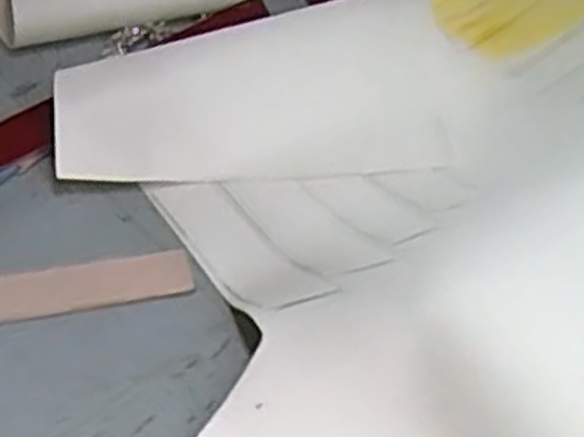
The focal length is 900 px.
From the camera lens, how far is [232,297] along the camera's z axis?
15.85 inches

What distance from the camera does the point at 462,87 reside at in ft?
1.596

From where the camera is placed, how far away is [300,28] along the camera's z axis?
0.484m

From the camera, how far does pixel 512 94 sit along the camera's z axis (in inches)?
19.33

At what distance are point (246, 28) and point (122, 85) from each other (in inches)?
2.98

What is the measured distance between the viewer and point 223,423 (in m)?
0.357

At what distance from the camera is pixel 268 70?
0.468 m

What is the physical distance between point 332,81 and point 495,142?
0.088m

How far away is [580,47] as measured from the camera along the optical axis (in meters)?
0.529

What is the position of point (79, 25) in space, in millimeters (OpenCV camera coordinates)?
(-121, -109, 501)

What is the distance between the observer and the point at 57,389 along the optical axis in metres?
0.368

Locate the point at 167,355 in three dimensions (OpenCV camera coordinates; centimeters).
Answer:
(-5.4, 6.0, 38.4)

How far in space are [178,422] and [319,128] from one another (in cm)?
17.2

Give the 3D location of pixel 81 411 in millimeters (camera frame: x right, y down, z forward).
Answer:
(-88, 81, 364)

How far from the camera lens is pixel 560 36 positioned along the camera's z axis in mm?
537
